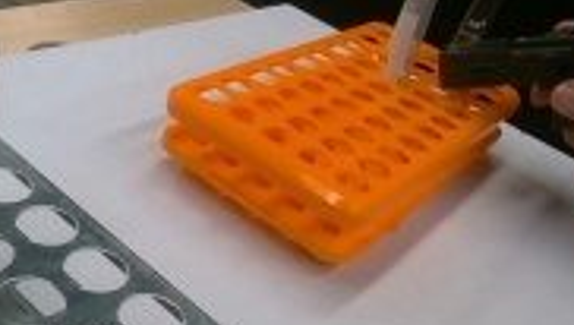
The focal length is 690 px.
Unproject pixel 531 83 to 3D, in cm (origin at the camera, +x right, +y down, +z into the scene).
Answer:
(14.1, -4.5, 41.5)

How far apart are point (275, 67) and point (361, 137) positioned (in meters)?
0.08

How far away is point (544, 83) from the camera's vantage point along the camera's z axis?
0.41 m

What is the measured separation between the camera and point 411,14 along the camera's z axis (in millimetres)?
429

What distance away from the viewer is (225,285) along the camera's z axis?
1.025 feet

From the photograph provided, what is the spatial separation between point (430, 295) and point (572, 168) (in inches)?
9.16

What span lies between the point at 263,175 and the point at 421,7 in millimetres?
164

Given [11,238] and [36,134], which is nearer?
[11,238]

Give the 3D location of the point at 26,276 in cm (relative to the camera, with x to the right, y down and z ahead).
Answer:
(-7.2, 3.1, 18.1)

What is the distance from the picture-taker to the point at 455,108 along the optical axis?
1.441ft

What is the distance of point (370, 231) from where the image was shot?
0.34 meters

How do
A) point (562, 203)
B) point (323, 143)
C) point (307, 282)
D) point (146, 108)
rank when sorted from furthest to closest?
point (562, 203) → point (146, 108) → point (323, 143) → point (307, 282)

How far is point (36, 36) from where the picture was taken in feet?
1.67

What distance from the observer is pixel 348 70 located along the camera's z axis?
44.6 centimetres

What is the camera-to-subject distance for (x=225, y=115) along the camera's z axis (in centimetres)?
34.5

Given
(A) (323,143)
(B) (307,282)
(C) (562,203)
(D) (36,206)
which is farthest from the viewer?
(C) (562,203)

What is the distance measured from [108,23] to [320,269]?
1.056 ft

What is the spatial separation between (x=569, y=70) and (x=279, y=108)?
165mm

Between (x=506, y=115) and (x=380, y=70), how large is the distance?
3.55 inches

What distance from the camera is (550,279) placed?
1.307 ft

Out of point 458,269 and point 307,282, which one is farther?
point 458,269

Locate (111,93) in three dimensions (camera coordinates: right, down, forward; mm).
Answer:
(-111, -44, 430)

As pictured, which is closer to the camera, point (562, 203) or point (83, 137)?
point (83, 137)
